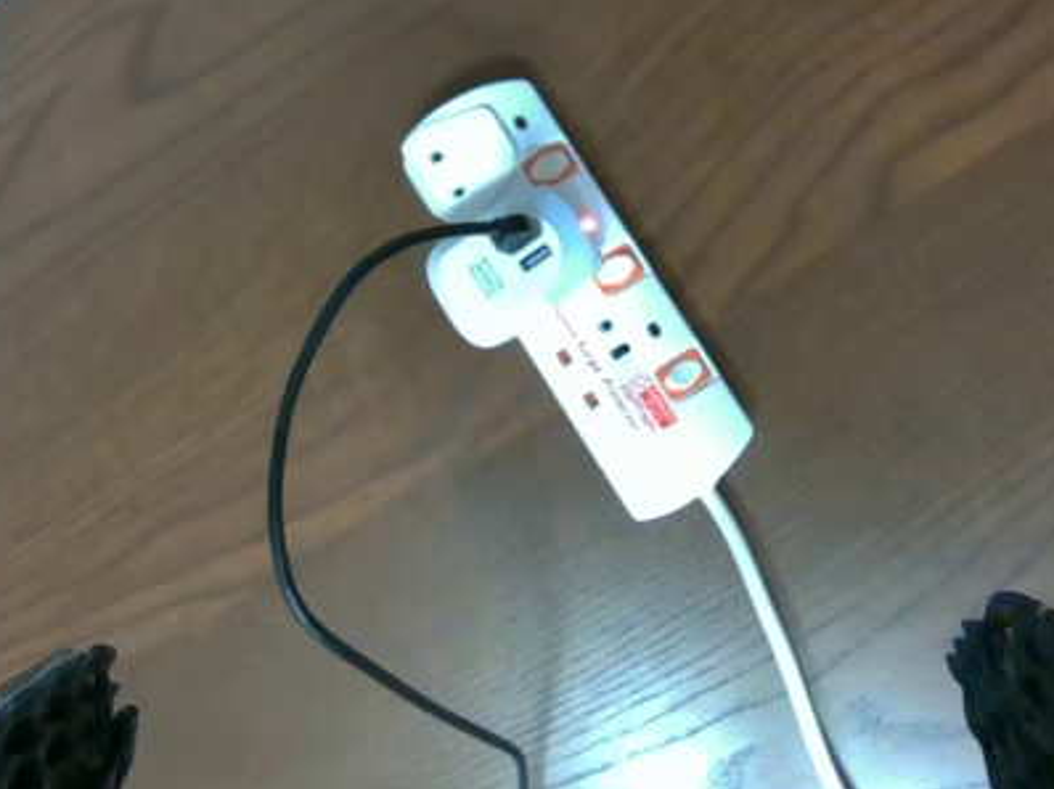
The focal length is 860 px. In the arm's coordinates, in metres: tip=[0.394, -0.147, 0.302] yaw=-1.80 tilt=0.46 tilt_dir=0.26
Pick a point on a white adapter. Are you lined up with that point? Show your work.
White adapter: at (565, 292)
Where the gripper would land: (662, 447)
Offset right in the picture ≈ -0.039 m
Offset up in the picture ≈ 0.065 m
Picture right, in the arm's axes = (cos(yaw), sin(yaw)) = (cos(-1.80), sin(-1.80)) = (-0.227, -0.974)
Picture up, in the arm's axes = (-sin(yaw), cos(yaw)) = (0.974, -0.227)
Move = offset right * picture right + offset up * picture up = -0.039 * (-0.227, -0.974) + 0.065 * (0.974, -0.227) = (0.072, 0.023) m
Target = tip + move = (0.394, -0.147) + (0.072, 0.023) = (0.466, -0.124) m
Length of the move = sqrt(0.072^2 + 0.023^2) = 0.076 m
Lined up (within 0.02 m)? 0.076 >= 0.02, so no
